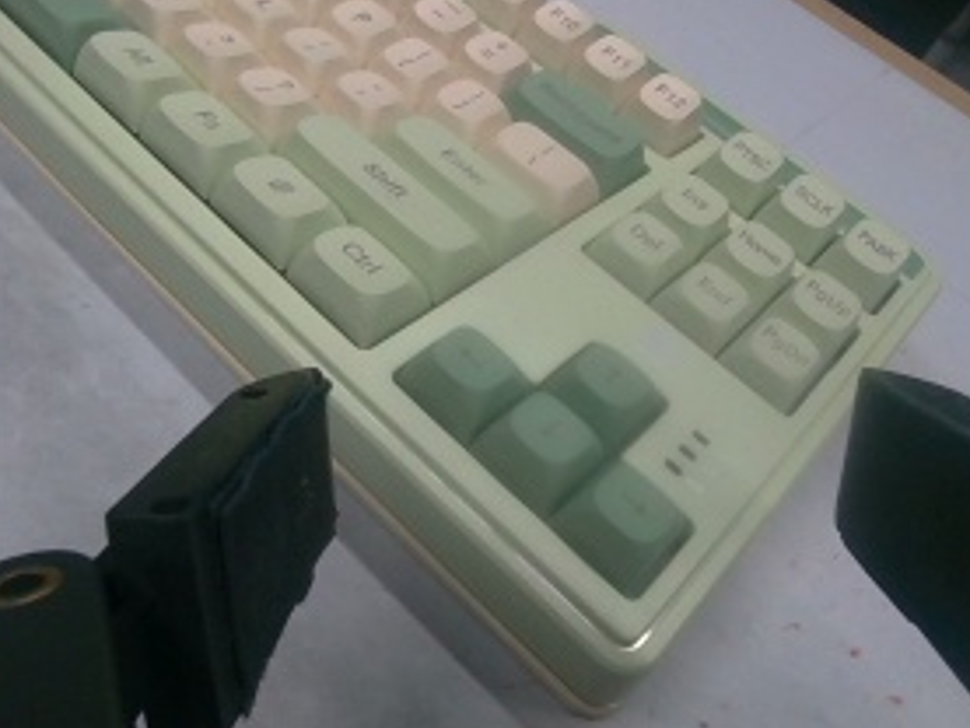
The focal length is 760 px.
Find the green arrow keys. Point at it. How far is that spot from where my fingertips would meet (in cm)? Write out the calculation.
Where the fingertips would meet: pixel (587, 439), depth ≈ 11.2 cm
Green arrow keys: pixel (548, 435), depth ≈ 13.1 cm
Ahead = object depth − fingertip depth = 13.1 − 11.2 = 1.9 cm
Right of the fingertips ≈ -0.5 cm
Down from the fingertips ≈ 0.0 cm
Distance = √(ahead² + right² + down²) = √(1.9² + (-0.5)² + 0.0²) = 2.0 cm
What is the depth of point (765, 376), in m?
0.16
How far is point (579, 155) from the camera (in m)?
0.18
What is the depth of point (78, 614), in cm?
6.1
